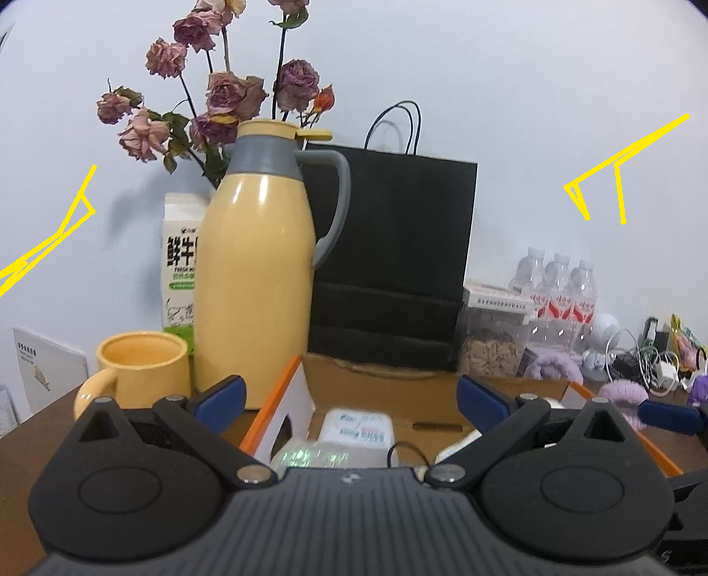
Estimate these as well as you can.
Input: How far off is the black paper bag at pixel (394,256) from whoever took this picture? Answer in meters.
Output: 0.456m from the camera.
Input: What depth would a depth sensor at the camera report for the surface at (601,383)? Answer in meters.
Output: I'd estimate 0.495m.
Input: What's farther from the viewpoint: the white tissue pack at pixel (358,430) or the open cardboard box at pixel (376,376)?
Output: The open cardboard box is deeper.
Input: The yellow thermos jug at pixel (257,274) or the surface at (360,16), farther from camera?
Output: The surface at (360,16) is more distant.
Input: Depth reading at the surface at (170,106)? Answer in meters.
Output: About 0.523m from the camera.
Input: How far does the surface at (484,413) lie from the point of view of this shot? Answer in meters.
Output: Approximately 0.110m.
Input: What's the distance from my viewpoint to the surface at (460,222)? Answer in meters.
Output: Maybe 0.431m.
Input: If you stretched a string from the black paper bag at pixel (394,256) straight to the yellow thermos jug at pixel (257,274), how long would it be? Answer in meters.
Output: It comes to 0.211m.
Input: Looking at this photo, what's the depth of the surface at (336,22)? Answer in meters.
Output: 0.479m, roughly.
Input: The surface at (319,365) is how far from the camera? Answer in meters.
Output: It's 0.332m away.
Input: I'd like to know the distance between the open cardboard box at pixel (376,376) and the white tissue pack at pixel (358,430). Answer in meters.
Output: 0.087m or so.
